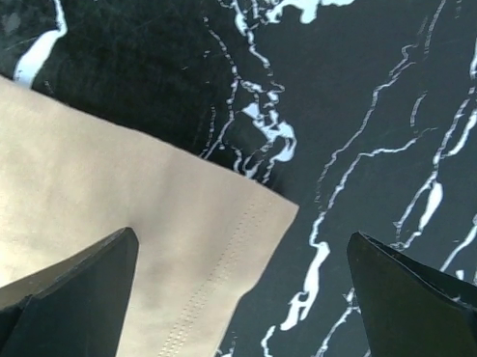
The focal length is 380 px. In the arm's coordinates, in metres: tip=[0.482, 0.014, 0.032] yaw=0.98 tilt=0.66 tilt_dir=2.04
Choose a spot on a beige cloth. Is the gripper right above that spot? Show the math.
Beige cloth: pixel (34, 178)
Spot straight below the gripper: (223, 224)
Offset right in the image ≈ -0.071 m
Offset up in the image ≈ 0.028 m
Image right, in the arm's axes = (cos(yaw), sin(yaw)) = (cos(0.98), sin(0.98)) = (0.557, 0.830)
Image up, in the arm's axes = (-sin(yaw), cos(yaw)) = (-0.830, 0.557)
Move = offset right × image right + offset up × image up = -0.071 × (0.557, 0.830) + 0.028 × (-0.830, 0.557) = (-0.063, -0.043) m
Target = tip + move = (0.482, 0.014) + (-0.063, -0.043) = (0.419, -0.029) m
Distance to move = √((-0.063)² + (-0.043)²) = 0.076 m
Lined up (within 0.02 m)? 0.076 ≥ 0.02, so no
